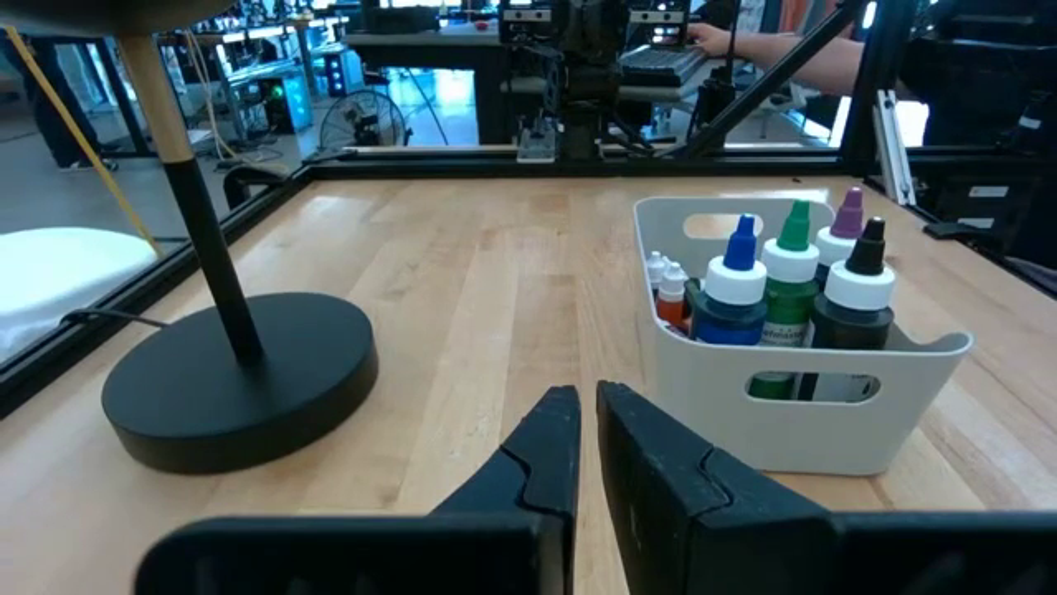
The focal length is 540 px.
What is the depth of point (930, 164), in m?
0.696
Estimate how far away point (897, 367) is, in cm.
23.0
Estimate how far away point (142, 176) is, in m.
3.638
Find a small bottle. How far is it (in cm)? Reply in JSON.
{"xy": [834, 240], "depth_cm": 27.1}
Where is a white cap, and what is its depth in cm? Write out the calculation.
Location: (732, 288)
Opposite edges: (706, 278), (763, 286)
Size in the image = sqrt((763 - 706)^2 + (286 - 278)^2) = 58 px
Actual size: about 2.6 cm
Distance = focal length * actual size / size in the image = 540 * 2.6 / 58 = 24.2 cm
